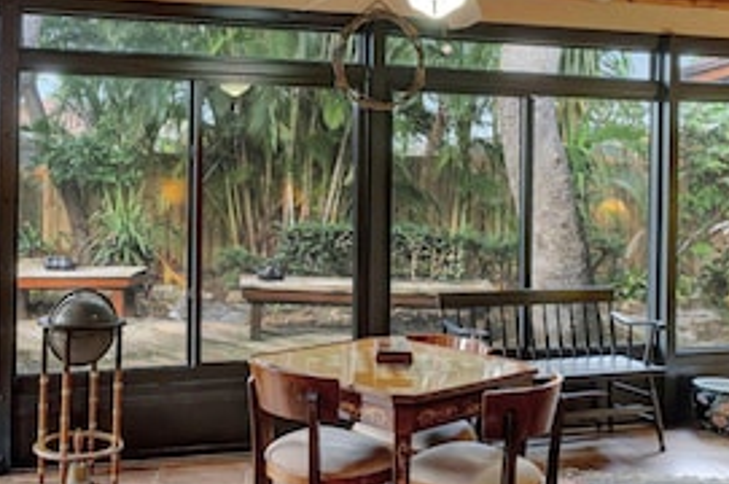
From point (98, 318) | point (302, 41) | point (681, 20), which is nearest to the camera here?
point (98, 318)

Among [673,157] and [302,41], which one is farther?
[673,157]

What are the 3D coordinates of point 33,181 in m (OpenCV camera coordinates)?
(-1.72, -0.31, 4.18)

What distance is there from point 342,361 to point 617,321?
2.61 m

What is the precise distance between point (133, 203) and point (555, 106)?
2.66 m

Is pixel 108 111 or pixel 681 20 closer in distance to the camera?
pixel 108 111

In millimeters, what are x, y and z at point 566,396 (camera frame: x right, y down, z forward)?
(1071, 826, 4936)

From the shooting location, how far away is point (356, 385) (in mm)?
2912

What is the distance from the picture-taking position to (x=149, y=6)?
4251 mm

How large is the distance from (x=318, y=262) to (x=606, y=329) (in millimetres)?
1889

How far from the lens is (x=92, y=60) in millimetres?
4181

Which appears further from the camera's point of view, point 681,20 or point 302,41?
point 681,20

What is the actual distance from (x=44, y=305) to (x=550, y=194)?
3107 mm

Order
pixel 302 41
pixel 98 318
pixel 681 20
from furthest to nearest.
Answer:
pixel 681 20, pixel 302 41, pixel 98 318

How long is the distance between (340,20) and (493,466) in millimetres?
2628

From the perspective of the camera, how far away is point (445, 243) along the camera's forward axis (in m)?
5.14

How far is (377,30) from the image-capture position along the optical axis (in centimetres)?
473

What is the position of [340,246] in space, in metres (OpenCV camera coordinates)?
(-0.15, 0.01, 4.86)

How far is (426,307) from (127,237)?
179 cm

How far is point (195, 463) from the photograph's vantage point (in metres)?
4.43

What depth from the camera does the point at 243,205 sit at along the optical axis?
4.68 meters

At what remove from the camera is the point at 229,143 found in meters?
4.60

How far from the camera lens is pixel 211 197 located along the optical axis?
4595 millimetres
